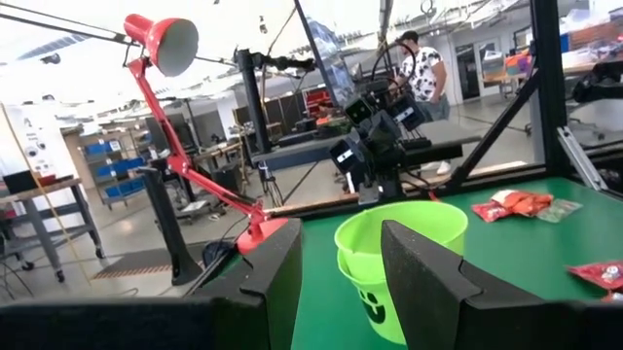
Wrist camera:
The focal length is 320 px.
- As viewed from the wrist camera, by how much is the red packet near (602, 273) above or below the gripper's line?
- 6.3 in down
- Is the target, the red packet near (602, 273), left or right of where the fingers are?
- right
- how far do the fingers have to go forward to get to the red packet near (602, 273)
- about 7.5 in
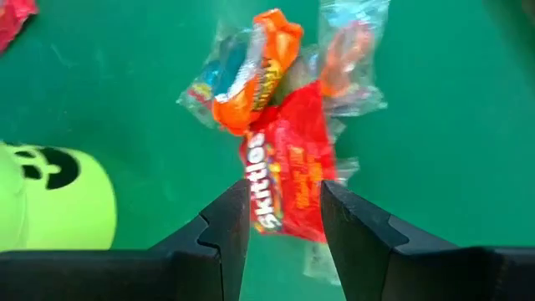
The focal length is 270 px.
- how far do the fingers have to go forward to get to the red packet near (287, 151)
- about 1.9 in
